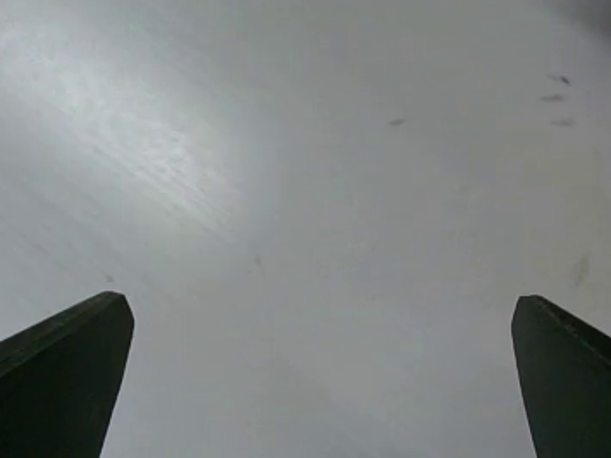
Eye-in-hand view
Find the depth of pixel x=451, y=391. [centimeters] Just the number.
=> 33.0
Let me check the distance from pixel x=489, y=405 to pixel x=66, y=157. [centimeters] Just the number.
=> 24.2
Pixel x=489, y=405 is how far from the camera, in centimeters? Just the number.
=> 33.0
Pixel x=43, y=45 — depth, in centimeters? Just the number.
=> 34.3
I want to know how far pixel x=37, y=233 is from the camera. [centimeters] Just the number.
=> 33.6
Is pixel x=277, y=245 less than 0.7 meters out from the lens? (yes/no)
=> Yes.
